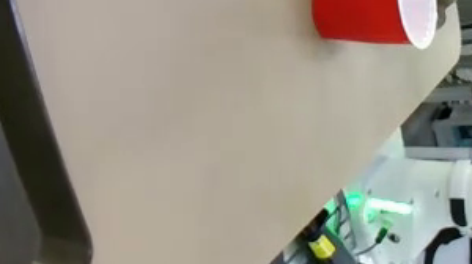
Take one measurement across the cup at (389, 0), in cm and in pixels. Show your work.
Physical size ≈ 12.8 cm
Edges: (313, 0), (435, 0)
Apparent size = 435 - 313 = 122 px
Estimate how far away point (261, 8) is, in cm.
51.9
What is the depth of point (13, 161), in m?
0.304
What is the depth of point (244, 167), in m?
0.486
